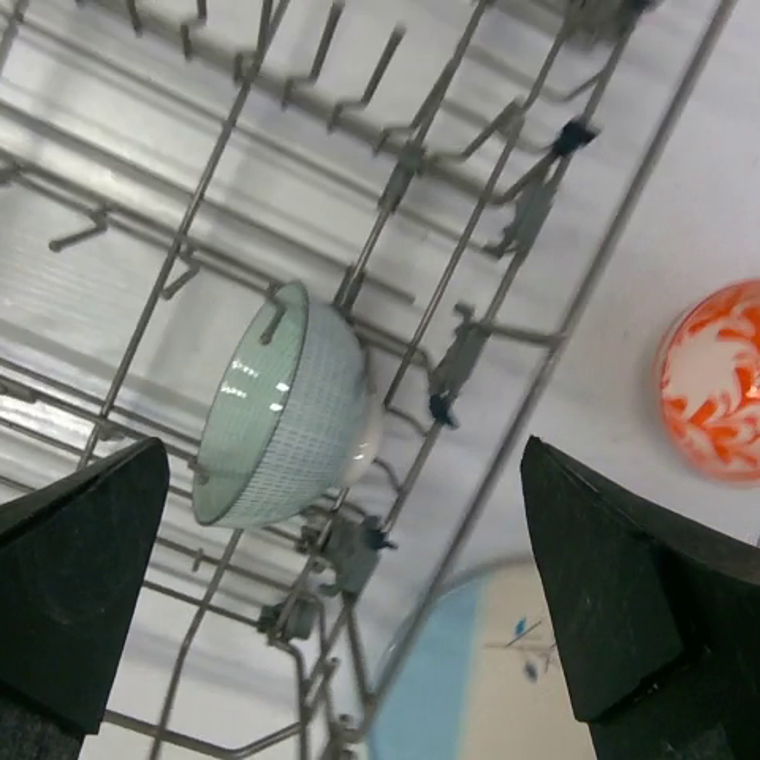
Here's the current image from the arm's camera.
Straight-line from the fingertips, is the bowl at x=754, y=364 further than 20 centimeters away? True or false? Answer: True
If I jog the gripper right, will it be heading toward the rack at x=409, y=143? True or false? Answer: True
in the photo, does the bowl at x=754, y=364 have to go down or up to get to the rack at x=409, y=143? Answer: Up
